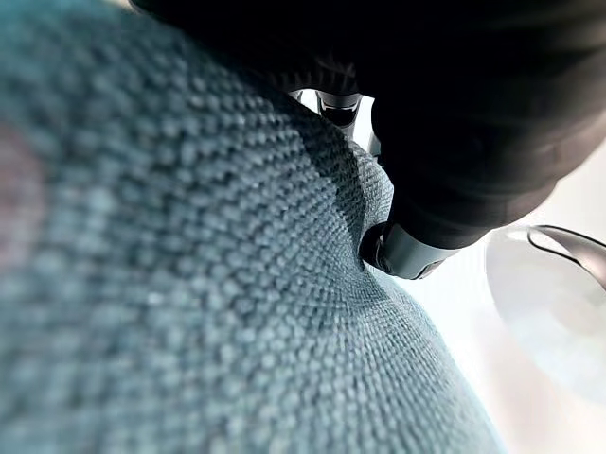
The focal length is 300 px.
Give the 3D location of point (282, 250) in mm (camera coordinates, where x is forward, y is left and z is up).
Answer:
(64, 6, -1)

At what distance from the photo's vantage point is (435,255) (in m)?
0.09

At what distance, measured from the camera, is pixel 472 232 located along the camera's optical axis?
76 millimetres

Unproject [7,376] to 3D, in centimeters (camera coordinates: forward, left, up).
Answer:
(3.7, 3.8, -1.7)

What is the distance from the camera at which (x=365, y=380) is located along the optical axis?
0.242 feet

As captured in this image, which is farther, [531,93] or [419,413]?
[419,413]

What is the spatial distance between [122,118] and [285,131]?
0.03 metres

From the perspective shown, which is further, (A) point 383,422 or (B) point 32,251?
(A) point 383,422

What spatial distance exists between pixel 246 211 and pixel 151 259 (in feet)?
0.06

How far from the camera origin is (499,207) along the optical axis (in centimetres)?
6.8

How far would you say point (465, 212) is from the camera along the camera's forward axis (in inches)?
2.76

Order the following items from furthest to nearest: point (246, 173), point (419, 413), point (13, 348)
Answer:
point (419, 413) → point (246, 173) → point (13, 348)

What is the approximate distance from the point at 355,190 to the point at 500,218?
0.04 meters

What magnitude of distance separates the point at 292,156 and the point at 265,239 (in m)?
0.02

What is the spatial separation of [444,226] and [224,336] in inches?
2.29

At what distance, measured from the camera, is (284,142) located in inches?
2.58

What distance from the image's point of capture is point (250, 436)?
0.170ft

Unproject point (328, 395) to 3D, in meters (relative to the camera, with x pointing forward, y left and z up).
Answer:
(0.064, -0.004, -0.033)

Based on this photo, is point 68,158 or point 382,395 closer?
point 68,158

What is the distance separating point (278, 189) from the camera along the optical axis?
6.4cm

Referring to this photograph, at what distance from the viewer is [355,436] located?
0.06 m

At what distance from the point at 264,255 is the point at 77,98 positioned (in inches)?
1.47

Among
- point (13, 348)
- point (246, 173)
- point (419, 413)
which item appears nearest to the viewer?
point (13, 348)
